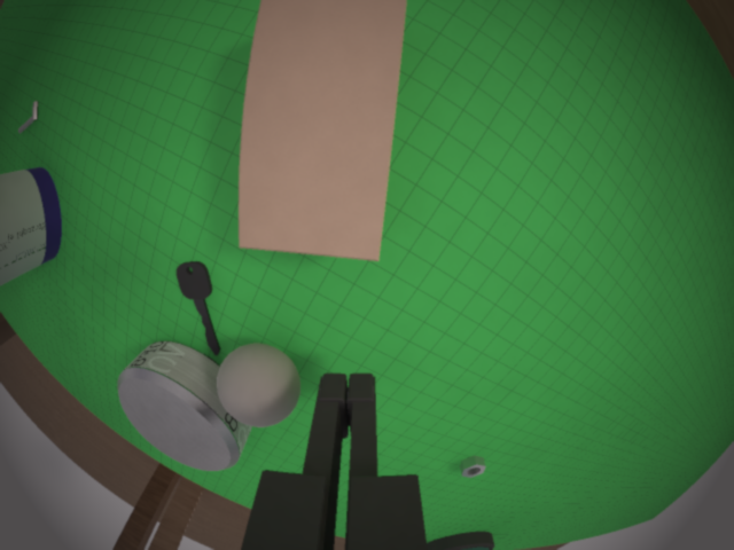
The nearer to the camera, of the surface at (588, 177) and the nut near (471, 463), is the surface at (588, 177).
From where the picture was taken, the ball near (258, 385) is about 4.3 inches away.
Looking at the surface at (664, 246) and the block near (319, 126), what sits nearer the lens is the block near (319, 126).
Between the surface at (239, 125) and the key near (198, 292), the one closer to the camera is the surface at (239, 125).
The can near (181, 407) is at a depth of 4.6 inches.
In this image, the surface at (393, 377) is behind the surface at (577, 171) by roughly 1.6 inches.
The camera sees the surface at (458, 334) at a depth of 5.3 inches.
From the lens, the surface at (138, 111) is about 3.9 inches away.
